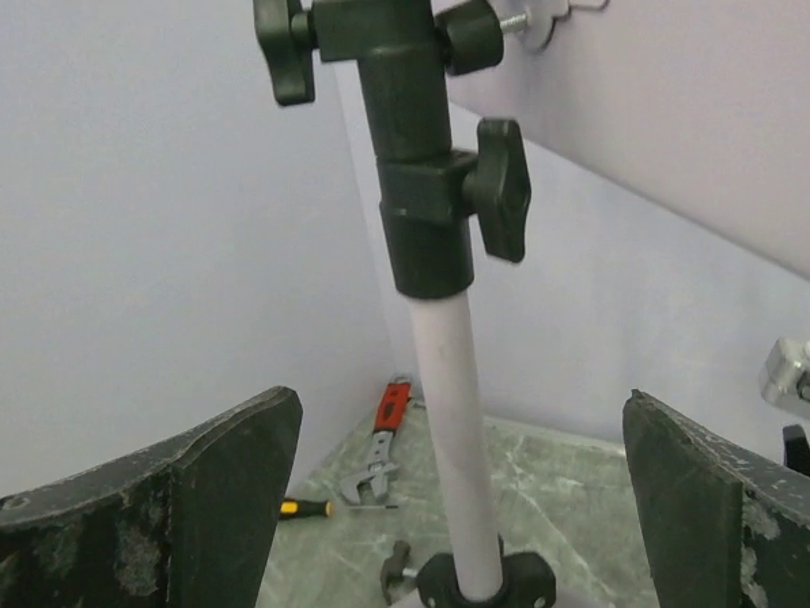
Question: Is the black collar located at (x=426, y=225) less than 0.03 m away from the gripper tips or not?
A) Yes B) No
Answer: B

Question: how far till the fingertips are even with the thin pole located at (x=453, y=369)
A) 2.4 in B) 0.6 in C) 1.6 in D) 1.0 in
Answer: D

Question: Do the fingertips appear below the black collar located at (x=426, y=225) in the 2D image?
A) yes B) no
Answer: A

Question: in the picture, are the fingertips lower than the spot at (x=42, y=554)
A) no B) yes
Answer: A

